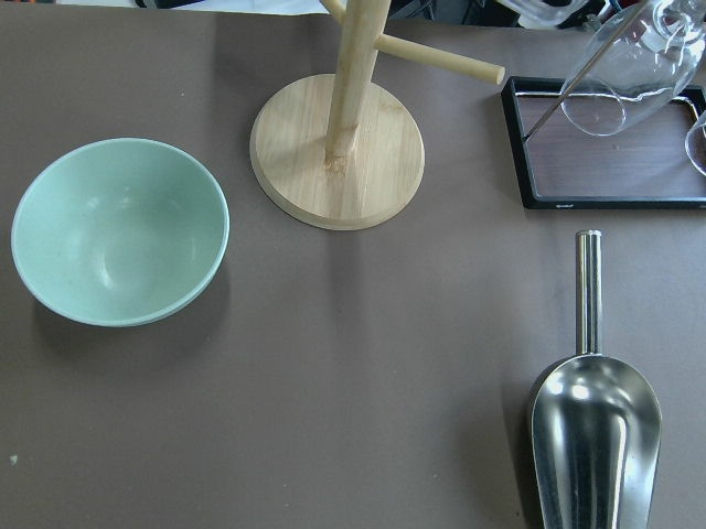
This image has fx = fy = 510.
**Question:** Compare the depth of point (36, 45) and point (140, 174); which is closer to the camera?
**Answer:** Point (140, 174)

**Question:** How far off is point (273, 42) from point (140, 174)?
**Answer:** 7.6 inches

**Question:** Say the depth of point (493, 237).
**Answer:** 17.2 inches

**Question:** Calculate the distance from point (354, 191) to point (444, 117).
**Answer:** 4.9 inches

